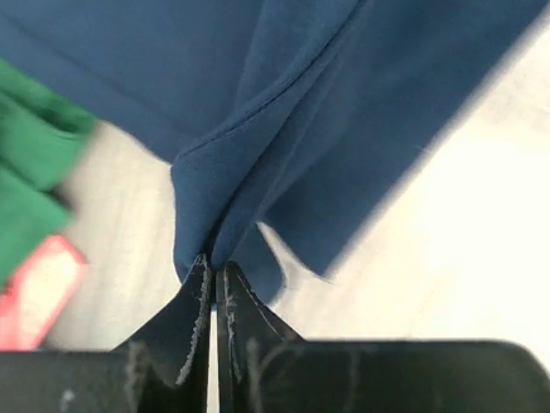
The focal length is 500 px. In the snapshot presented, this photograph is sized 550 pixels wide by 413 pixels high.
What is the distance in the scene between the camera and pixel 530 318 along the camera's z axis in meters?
0.241

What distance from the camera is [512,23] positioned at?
20.0cm

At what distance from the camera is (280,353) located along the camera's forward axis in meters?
0.034

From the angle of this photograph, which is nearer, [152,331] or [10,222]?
[152,331]

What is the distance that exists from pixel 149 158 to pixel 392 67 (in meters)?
0.146

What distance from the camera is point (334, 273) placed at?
26.9cm

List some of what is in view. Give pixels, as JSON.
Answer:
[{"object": "navy t-shirt", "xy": [328, 51]}]

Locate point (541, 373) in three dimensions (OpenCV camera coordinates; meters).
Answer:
(0.018, 0.011, 0.036)

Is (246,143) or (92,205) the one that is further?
(92,205)

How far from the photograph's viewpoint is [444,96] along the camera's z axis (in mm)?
216

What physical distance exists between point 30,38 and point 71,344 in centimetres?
23.1

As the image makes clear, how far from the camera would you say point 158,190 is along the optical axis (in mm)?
292

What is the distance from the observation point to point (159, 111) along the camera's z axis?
0.268 meters

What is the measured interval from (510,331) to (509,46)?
0.132 meters

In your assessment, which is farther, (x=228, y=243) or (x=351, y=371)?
(x=228, y=243)

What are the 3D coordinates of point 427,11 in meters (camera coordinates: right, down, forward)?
(0.061, -0.078, 0.204)

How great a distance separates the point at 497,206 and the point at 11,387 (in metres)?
0.229

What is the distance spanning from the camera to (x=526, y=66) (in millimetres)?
205
